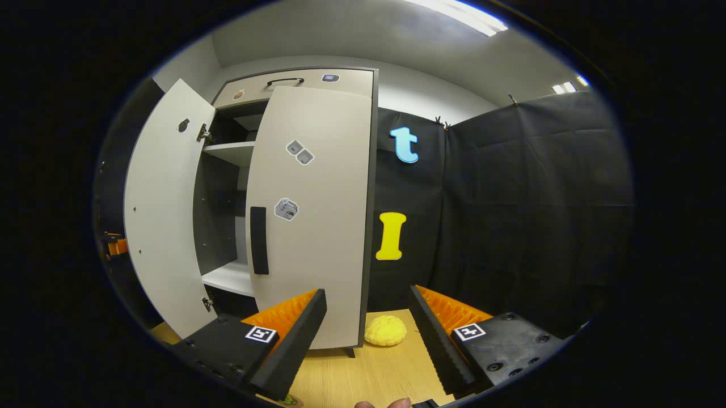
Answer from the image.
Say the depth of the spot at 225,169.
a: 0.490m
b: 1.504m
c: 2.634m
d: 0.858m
a
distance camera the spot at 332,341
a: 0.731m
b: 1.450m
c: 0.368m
c
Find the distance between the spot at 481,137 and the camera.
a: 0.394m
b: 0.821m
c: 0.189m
b
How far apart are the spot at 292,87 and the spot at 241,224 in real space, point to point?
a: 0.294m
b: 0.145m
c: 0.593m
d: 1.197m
c
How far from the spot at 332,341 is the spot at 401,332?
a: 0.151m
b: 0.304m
b
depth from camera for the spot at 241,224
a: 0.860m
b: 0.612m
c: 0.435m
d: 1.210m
b
